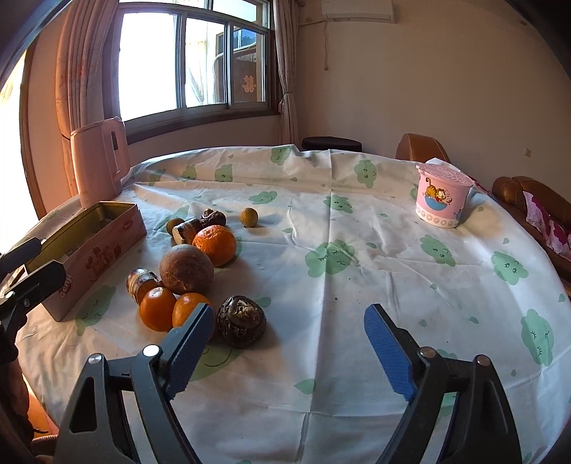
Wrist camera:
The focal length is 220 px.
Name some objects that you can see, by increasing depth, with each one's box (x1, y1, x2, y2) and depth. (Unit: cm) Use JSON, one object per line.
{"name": "small orange fruit", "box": [172, 293, 212, 327], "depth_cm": 14.0}
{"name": "dried shiitake mushroom", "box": [217, 296, 267, 349], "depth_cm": 14.1}
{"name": "small orange fruit", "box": [139, 287, 177, 332], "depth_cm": 14.2}
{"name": "brown round fruit", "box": [160, 244, 214, 295], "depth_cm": 16.0}
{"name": "small orange fruit", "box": [192, 225, 237, 267], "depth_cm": 20.6}
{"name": "brown ginger piece", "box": [172, 217, 203, 245], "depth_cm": 22.6}
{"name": "brown round fruit", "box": [166, 218, 185, 236], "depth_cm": 25.8}
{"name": "pink plastic cup", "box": [415, 164, 474, 228], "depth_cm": 25.9}
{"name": "dried shiitake mushroom", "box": [199, 208, 227, 228], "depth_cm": 27.0}
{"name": "brown round fruit", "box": [239, 207, 258, 228], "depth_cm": 27.7}
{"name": "brown leather chair", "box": [395, 133, 450, 163], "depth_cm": 105.5}
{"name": "black round stool", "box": [302, 136, 363, 152], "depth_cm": 191.3}

